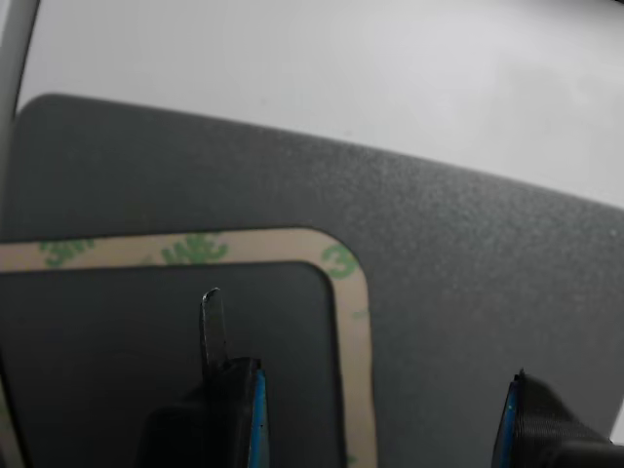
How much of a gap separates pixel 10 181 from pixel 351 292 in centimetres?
13.2

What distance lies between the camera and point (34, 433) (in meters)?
0.241

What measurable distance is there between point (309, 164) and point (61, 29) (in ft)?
0.337

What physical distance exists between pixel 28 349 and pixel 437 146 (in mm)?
169

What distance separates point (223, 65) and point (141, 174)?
1.81 inches

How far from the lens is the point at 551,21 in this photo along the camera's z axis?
0.672 ft

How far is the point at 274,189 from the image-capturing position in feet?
0.722

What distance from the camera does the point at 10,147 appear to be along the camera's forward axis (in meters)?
0.220

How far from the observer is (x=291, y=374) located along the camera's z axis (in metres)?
0.233

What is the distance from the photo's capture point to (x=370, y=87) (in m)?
0.212

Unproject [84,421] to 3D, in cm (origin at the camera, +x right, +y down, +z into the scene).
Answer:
(-9.4, 6.8, 24.0)

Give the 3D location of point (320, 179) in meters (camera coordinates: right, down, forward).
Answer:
(-0.001, -0.023, 0.219)

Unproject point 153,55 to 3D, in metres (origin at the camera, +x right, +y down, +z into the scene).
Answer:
(-0.057, -0.066, 0.212)

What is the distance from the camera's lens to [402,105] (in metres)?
0.213

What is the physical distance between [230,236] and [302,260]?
0.083 ft

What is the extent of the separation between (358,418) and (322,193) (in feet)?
0.267

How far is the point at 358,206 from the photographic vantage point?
0.723 feet

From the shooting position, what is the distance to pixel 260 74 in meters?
0.212
